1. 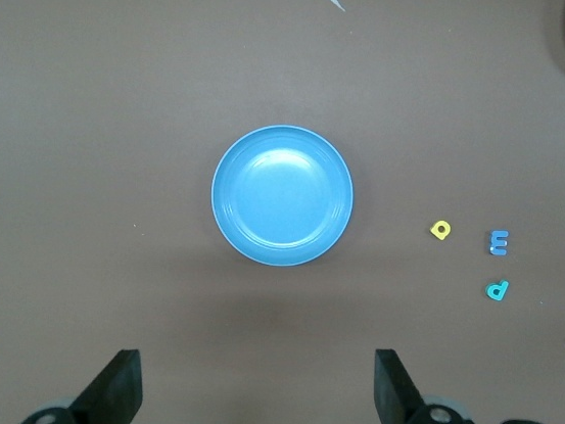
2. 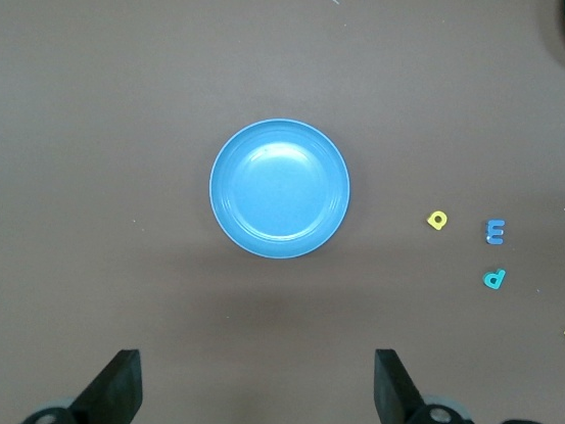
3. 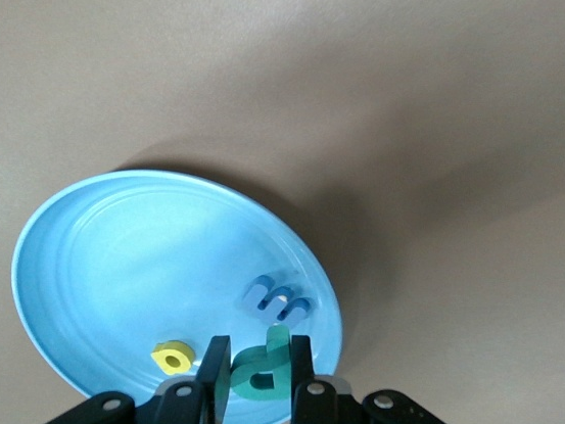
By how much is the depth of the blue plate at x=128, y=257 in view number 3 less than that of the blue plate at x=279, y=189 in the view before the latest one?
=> 33.7 cm
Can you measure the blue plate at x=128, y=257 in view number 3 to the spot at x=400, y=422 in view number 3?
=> ~18.7 cm
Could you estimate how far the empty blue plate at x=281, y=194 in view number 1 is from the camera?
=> ~57.1 cm
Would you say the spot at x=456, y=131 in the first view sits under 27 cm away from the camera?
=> No
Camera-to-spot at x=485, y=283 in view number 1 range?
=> ~58.8 cm
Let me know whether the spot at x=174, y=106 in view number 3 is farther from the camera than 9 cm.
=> Yes
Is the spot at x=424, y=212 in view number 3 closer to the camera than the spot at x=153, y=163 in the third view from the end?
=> Yes
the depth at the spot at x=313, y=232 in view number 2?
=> ~57.5 cm
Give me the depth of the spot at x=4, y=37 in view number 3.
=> ~19.7 cm
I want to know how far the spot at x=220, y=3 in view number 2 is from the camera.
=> ~55.0 cm
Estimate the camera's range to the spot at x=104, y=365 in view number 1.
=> ~61.0 cm
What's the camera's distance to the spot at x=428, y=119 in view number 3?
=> ~19.2 cm
